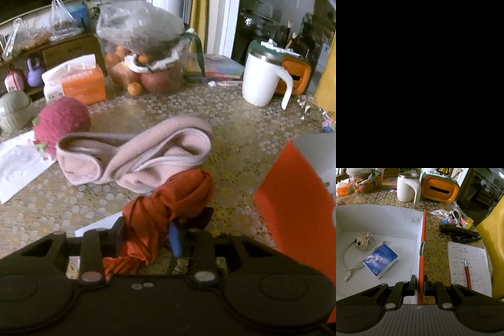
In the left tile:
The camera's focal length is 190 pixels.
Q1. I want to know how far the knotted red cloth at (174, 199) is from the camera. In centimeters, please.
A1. About 14.4 centimeters from the camera.

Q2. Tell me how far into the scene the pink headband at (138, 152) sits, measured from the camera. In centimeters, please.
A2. 22.9 centimeters.

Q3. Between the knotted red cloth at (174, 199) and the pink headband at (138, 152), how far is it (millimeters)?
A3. It comes to 103 millimeters.

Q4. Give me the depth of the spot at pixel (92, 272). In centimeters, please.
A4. About 5.7 centimeters.

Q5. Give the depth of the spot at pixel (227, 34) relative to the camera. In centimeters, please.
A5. It's about 130.4 centimeters away.

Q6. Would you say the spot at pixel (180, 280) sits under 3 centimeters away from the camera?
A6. No

